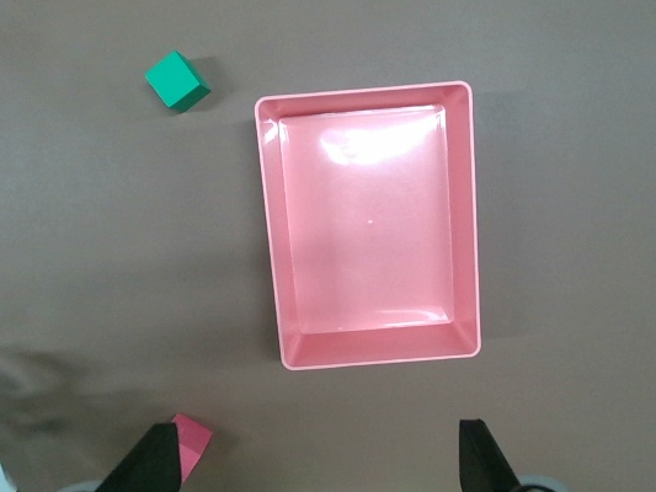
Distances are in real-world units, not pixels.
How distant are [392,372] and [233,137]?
0.39 meters

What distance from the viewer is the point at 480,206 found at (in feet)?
2.07

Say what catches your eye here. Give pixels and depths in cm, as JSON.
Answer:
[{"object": "pink bin", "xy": [467, 222], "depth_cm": 57.2}]

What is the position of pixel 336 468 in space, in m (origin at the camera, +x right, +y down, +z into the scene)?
(0.013, 0.332, 0.704)

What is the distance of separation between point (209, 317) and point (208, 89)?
12.10 inches

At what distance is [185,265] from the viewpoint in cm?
66.7

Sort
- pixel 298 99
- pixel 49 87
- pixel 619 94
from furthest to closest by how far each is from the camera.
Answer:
pixel 49 87, pixel 619 94, pixel 298 99

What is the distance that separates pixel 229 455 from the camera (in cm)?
71.0

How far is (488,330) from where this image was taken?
0.66 m

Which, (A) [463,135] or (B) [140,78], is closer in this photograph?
(A) [463,135]

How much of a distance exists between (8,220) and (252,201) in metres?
0.34

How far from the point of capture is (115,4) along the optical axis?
617 millimetres

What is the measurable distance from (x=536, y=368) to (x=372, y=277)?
0.888 feet

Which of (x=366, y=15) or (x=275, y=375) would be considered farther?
(x=275, y=375)

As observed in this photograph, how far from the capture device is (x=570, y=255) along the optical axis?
24.94 inches

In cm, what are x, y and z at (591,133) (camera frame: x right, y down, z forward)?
(34.5, -14.8, 60.7)

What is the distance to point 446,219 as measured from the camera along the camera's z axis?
63.4 cm

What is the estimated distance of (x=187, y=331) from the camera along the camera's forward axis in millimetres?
682
